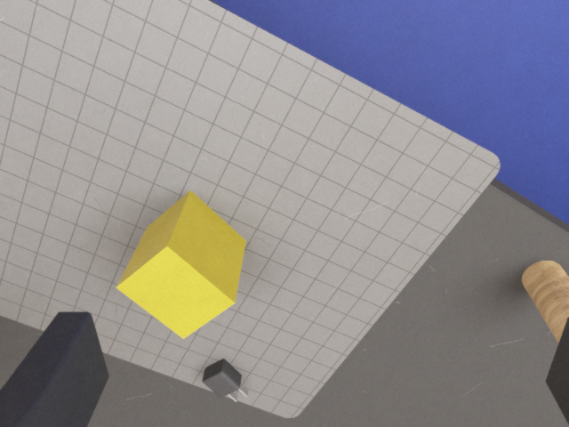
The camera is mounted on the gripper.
Q: How far off is the surface at (280, 402) from the hand's fingertips? Report lengths in mm. Answer in a sentence.
A: The fingertips are 390 mm from the surface at (280, 402).
Q: How far off is the plug from the hand's fingertips? Report lengths in mm. Answer in a sentence.
A: The fingertips are 344 mm from the plug.
Q: How far off is the cylinder from the hand's fingertips? Report lengths in mm. Answer in a sentence.
A: The fingertips are 300 mm from the cylinder.
Q: How far off is the block from the hand's fingertips? Report lengths in mm. Answer in a sentence.
A: The fingertips are 201 mm from the block.
Q: How far off is the surface at (148, 218) from the hand's fingertips? Report lengths in mm. Answer in a sentence.
A: The fingertips are 282 mm from the surface at (148, 218).
Q: How far off is the surface at (105, 24) from the hand's fingertips? Report lengths in mm. Answer in a sentence.
A: The fingertips are 267 mm from the surface at (105, 24).
